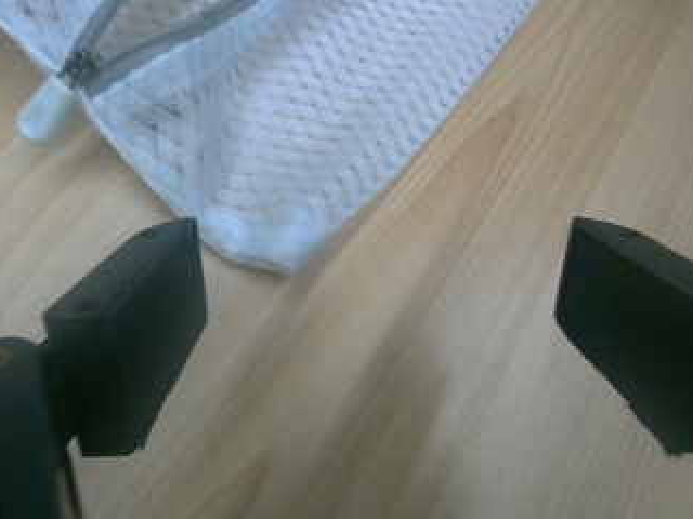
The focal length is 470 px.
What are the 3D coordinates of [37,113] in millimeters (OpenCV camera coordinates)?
(-92, -44, 140)

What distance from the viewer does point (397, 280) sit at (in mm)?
140

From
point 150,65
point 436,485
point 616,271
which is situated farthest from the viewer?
point 150,65

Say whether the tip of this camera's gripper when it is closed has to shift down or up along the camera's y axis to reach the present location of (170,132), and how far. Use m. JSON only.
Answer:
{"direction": "up", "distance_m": 0.033}

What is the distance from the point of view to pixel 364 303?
136mm

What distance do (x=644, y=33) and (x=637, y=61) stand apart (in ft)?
0.059

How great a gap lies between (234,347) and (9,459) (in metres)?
0.077

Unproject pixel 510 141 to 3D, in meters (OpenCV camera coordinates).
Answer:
(0.058, -0.042, 0.165)

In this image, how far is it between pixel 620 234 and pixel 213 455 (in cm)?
10.5

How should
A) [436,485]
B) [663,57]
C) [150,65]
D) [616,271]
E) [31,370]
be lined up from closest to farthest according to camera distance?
[31,370]
[616,271]
[436,485]
[150,65]
[663,57]

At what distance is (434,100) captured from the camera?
6.56 inches

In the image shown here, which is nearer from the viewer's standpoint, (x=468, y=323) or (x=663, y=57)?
(x=468, y=323)

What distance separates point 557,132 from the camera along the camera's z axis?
17.0 centimetres

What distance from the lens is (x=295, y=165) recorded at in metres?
0.146

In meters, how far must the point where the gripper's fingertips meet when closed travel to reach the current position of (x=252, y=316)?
0.044

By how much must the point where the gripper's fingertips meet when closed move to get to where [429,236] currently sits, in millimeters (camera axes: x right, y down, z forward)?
(20, -3, 39)

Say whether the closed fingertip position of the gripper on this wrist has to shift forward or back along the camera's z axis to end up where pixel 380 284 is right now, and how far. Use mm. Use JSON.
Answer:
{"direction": "forward", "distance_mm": 31}

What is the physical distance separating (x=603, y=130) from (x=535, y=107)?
2.7 cm

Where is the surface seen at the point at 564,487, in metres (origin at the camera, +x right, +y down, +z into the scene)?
(0.059, 0.062, 0.125)

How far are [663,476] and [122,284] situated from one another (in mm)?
148

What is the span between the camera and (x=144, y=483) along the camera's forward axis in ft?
0.368

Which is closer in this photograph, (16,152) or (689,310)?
(689,310)

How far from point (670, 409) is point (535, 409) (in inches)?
2.41

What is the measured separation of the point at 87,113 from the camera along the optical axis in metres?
0.137

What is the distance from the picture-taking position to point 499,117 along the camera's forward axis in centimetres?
16.8

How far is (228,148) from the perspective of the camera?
145 mm

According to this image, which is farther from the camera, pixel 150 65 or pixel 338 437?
pixel 150 65
